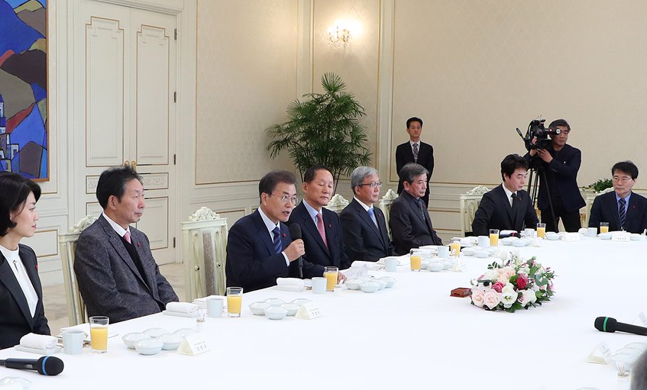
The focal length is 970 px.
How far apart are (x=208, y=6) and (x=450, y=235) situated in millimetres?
3709

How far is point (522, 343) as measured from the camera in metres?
3.45

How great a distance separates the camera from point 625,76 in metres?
10.4

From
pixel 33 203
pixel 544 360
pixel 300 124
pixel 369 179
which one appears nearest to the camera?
pixel 544 360

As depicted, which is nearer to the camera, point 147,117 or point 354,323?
point 354,323

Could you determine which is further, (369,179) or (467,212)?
(467,212)

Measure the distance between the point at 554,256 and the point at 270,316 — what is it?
2.91 metres

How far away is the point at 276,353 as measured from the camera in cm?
313

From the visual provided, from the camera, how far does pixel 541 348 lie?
337 cm

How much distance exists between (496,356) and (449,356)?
154mm

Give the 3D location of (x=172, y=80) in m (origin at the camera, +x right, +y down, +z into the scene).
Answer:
(-1.48, -1.12, 9.47)

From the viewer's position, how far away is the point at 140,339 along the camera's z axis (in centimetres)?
313

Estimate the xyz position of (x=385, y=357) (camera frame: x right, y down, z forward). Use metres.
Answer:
(0.20, 0.52, 3.13)

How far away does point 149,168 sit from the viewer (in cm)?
919

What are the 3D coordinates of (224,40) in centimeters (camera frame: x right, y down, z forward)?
(-104, -162, 1027)

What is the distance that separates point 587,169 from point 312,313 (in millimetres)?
7356

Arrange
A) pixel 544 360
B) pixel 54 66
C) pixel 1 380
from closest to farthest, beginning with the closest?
pixel 1 380 → pixel 544 360 → pixel 54 66

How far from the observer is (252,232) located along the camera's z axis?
519cm

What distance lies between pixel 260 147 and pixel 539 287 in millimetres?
7143

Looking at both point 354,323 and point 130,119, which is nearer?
point 354,323

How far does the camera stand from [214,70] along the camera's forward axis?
33.3 ft

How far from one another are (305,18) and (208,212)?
21.8 ft

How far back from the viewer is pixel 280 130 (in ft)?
36.7
